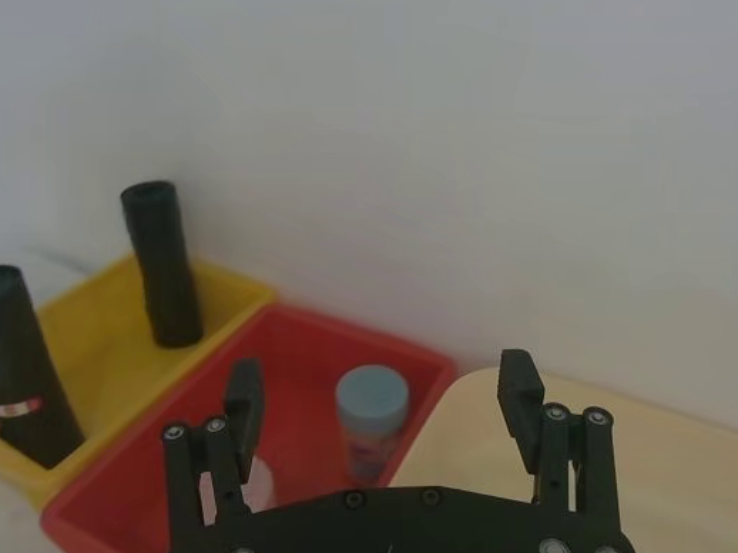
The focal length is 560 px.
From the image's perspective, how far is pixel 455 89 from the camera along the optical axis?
0.342 m

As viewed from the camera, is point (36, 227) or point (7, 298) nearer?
point (7, 298)

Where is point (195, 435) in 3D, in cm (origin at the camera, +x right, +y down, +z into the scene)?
(-4.6, 4.2, 14.8)

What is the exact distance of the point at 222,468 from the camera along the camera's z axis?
0.138 m

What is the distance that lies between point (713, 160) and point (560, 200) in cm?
8.3

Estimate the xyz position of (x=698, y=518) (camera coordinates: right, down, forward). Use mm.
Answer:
(219, 161, 375)

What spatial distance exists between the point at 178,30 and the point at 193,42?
0.050 ft

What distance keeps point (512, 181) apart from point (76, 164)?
462 millimetres

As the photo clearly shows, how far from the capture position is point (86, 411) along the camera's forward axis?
47.5 centimetres

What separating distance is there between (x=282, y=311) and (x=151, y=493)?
171 millimetres

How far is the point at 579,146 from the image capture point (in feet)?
1.051

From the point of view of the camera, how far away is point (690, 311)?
33.4 cm

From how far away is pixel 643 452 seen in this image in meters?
0.386

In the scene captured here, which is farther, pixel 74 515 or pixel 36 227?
pixel 36 227

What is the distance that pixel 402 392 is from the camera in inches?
14.96

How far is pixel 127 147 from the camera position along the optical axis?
52.4 cm

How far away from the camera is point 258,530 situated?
110 mm

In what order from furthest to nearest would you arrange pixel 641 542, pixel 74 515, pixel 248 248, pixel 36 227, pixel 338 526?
pixel 36 227 → pixel 248 248 → pixel 641 542 → pixel 74 515 → pixel 338 526

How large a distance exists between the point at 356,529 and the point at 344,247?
1.161 ft

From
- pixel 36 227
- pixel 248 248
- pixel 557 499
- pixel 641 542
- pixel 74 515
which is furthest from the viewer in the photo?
pixel 36 227

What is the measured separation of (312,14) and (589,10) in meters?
0.174

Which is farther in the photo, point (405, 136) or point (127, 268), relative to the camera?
point (127, 268)

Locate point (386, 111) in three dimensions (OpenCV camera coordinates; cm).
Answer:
(1.2, -11.1, 37.4)
